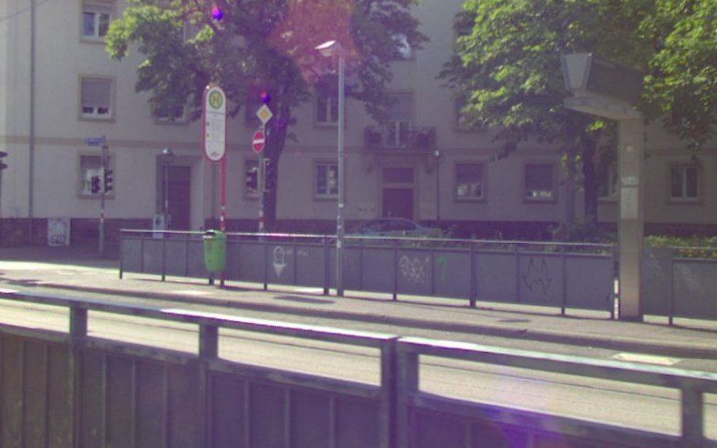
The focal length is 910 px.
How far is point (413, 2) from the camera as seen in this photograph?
34.4m

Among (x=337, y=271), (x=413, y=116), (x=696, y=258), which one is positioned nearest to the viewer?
(x=696, y=258)

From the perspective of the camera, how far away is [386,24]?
3408cm

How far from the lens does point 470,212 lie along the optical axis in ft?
130

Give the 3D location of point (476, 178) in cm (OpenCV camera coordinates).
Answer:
(509, -197, 3967)

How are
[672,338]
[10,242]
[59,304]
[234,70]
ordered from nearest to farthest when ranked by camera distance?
[672,338]
[59,304]
[234,70]
[10,242]

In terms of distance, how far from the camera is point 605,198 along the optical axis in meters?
39.3

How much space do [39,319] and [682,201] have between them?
3241 centimetres

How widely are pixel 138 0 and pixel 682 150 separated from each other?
75.7 ft

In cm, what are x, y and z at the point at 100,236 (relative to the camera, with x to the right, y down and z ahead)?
(-894, 40, 3083)

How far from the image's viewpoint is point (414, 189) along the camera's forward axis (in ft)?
129

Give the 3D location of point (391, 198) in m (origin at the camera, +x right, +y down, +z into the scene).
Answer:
(1.41, -1.14, 39.41)

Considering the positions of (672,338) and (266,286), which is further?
(266,286)

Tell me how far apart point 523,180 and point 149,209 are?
1595 centimetres

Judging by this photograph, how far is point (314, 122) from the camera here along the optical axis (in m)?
38.5

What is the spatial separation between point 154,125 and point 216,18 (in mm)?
5124

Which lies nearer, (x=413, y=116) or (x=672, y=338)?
(x=672, y=338)

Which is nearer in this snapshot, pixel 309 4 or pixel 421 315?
pixel 421 315

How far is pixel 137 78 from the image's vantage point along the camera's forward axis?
35.8 metres

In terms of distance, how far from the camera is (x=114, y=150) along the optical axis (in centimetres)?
3543

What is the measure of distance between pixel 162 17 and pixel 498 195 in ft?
55.1

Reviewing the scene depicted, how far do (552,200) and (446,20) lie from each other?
8.86 m

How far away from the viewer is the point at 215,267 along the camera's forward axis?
16.4 metres
